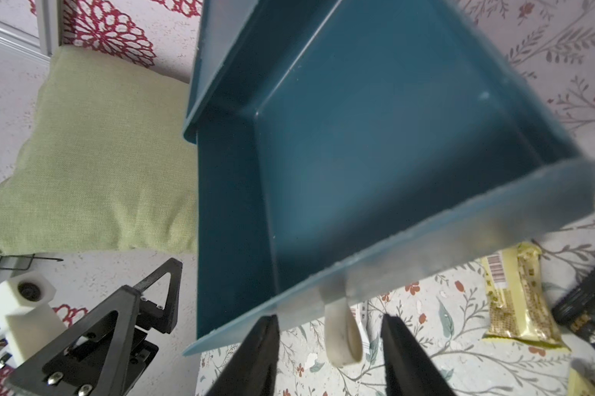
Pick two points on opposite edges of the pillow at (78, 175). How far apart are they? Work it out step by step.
Real size ~ 39.2 cm
Opposite edges: (74, 47), (81, 251)
Size in the image = sqrt((81 - 74)**2 + (251 - 47)**2) = 204 px
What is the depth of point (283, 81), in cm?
22.8
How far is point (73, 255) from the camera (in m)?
0.56
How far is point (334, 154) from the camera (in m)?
0.17
